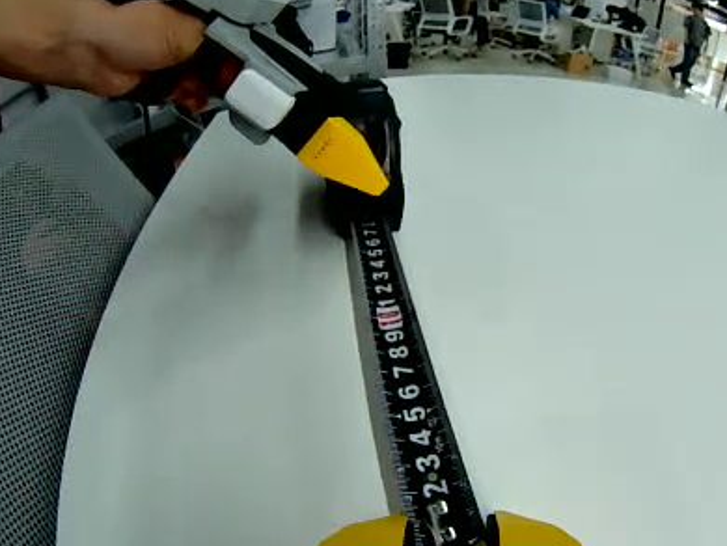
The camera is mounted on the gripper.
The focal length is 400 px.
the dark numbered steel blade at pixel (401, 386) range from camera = 142 mm
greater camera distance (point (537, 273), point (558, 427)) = point (537, 273)
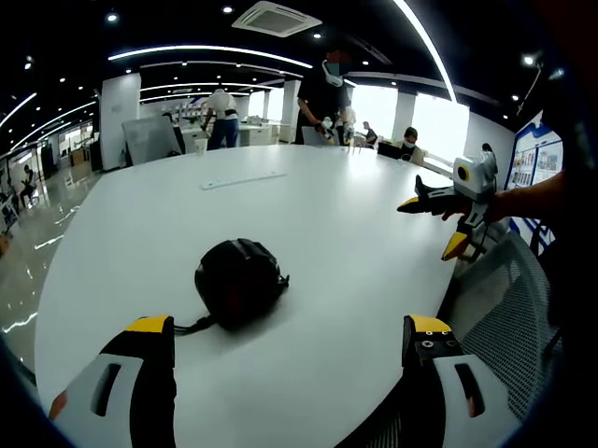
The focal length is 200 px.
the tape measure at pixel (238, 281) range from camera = 166 mm
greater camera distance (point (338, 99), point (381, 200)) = point (338, 99)
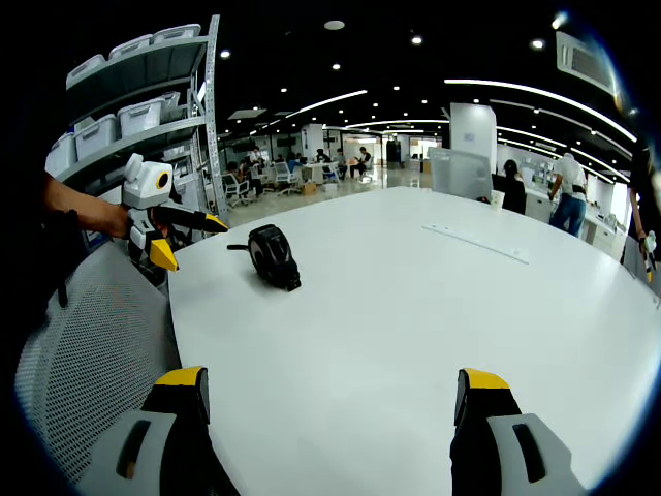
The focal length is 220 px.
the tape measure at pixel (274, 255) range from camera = 309 mm
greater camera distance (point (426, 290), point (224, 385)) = point (426, 290)
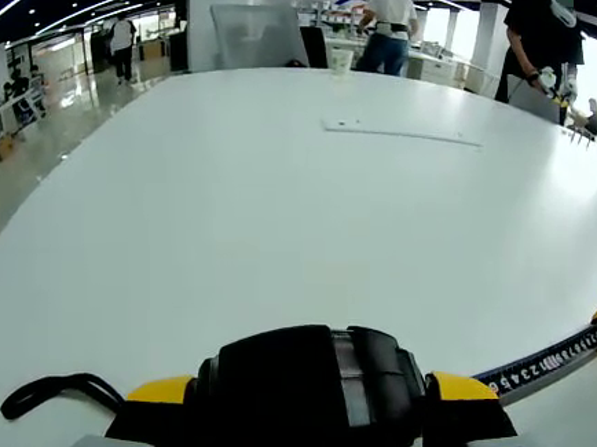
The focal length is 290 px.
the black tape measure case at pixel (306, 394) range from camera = 66 mm
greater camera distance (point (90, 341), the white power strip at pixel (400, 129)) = the white power strip at pixel (400, 129)
